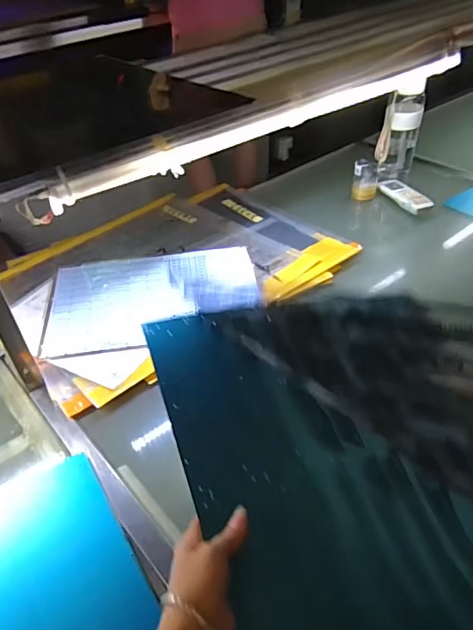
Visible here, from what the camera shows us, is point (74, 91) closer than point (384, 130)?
No

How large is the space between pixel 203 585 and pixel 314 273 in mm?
628

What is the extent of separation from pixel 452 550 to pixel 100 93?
2.038m

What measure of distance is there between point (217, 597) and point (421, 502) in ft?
0.767

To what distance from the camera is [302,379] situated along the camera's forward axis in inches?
22.03

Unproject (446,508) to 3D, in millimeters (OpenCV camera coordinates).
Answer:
(212, 196, 477)

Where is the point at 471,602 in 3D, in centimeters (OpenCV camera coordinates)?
(21.5, 26.3, 42.3)

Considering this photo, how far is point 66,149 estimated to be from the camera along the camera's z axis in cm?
210.0

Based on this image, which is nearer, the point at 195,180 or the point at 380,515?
the point at 380,515

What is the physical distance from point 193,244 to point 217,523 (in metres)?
0.675

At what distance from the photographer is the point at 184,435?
19.49 inches

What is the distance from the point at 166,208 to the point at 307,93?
1.374ft

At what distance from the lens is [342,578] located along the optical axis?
0.456 meters

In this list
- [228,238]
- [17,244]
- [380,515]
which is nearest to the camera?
[380,515]

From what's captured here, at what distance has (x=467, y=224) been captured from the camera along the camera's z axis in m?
1.316

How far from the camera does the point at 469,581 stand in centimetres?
43.3

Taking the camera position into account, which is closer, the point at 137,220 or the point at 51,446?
the point at 51,446

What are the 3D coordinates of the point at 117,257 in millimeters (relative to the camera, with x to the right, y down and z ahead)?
(-243, -113, 987)

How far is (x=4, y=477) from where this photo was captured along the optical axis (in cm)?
60.4

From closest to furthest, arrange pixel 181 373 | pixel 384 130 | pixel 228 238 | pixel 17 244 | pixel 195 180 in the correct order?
pixel 181 373 → pixel 228 238 → pixel 384 130 → pixel 17 244 → pixel 195 180

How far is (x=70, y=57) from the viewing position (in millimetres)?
1898

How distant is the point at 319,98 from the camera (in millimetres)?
822

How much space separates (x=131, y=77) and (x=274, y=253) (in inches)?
54.29
